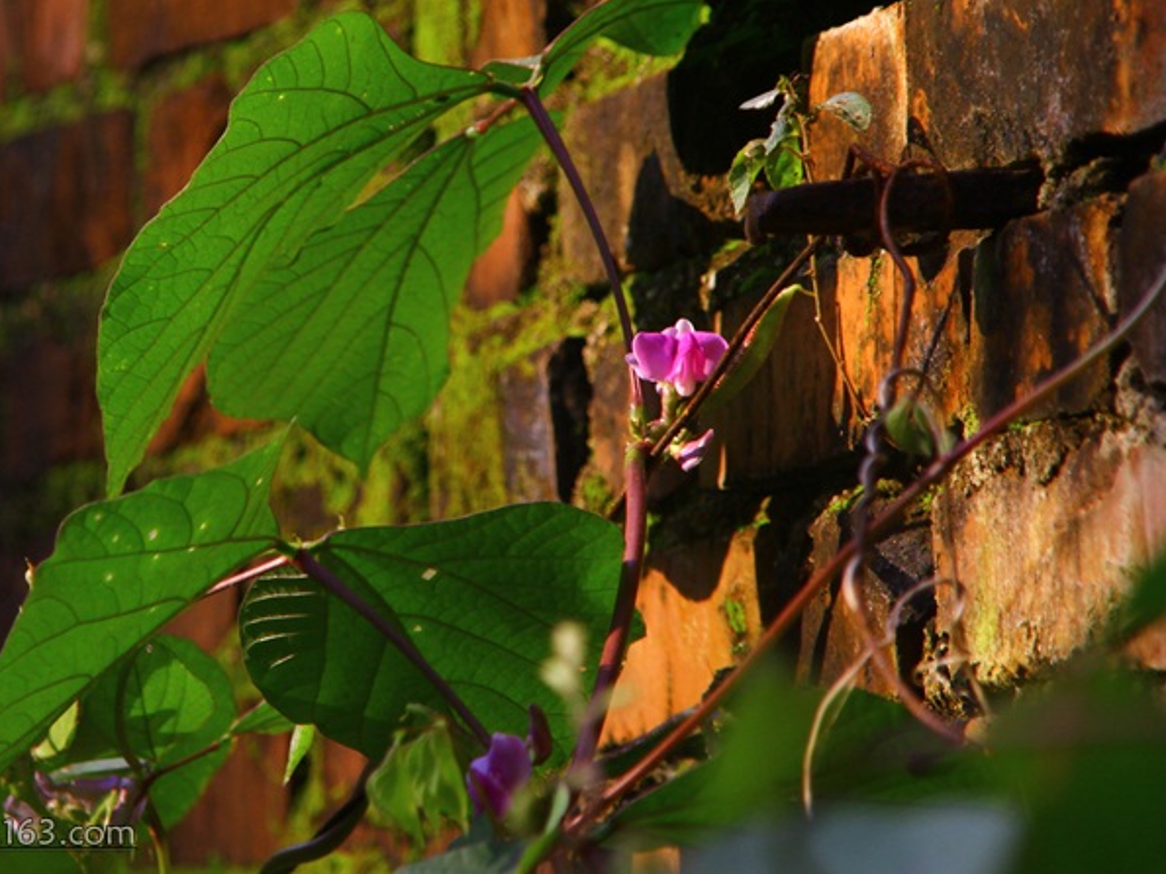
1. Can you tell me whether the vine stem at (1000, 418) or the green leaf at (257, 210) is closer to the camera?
I'd say the vine stem.
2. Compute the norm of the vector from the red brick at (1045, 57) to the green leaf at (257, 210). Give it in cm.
Approximately 23.8 centimetres.
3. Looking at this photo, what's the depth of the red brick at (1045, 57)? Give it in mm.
I'd estimate 800 millimetres.
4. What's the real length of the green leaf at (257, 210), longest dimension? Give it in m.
0.151 metres end to end.
